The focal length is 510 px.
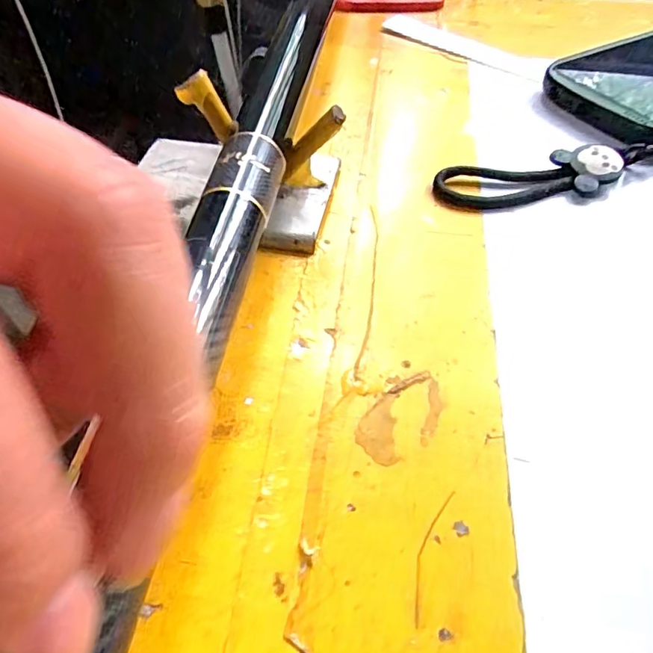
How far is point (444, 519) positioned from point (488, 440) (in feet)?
0.086

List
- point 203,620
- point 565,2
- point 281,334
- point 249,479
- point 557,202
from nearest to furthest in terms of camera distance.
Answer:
point 203,620, point 249,479, point 281,334, point 557,202, point 565,2

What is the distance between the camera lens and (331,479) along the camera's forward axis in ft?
0.438

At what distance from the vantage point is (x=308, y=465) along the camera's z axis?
0.136 m

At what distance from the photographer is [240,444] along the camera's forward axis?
0.458 ft

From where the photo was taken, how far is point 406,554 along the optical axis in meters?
0.122

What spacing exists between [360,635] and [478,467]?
51 millimetres

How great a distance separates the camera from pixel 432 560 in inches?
4.77

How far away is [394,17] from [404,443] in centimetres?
30.3

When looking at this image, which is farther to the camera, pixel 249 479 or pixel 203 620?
pixel 249 479

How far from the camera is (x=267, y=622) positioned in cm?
11.2

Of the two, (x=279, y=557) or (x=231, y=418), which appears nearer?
(x=279, y=557)

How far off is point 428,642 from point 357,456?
4.5cm

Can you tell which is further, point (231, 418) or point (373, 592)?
point (231, 418)

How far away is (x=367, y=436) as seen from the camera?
141 millimetres

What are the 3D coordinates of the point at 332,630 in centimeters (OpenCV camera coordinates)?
(0.1, 6.6, 11.1)

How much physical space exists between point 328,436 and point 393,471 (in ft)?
0.064

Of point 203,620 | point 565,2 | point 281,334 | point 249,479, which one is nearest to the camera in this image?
point 203,620

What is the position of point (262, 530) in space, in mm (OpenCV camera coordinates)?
(-16, 50, 125)

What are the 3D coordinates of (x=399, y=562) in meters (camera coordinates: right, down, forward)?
(0.017, 0.055, 0.121)

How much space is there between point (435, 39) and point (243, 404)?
10.59 inches

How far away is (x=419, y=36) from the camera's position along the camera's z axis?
31.5 cm

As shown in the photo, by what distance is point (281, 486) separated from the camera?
13.2 cm
